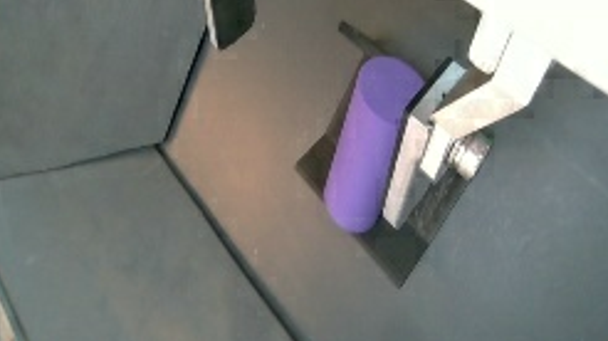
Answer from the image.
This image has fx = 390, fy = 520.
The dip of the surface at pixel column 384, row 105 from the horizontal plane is 53°.
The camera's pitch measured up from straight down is 28°.
